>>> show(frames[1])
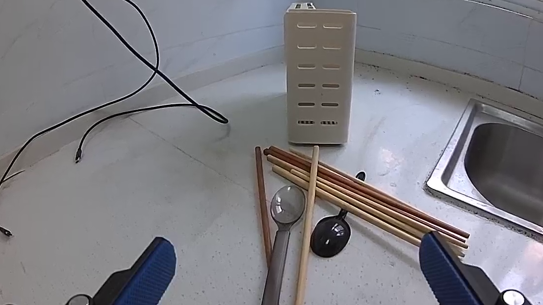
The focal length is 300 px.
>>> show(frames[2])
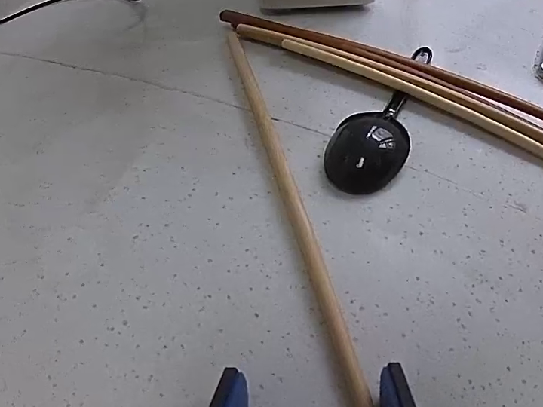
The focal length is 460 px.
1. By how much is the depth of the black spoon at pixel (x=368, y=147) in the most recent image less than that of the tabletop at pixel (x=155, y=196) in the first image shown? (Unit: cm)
12.7
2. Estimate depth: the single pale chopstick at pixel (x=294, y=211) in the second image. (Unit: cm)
16.5
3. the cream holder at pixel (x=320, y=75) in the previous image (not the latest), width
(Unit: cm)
7.6
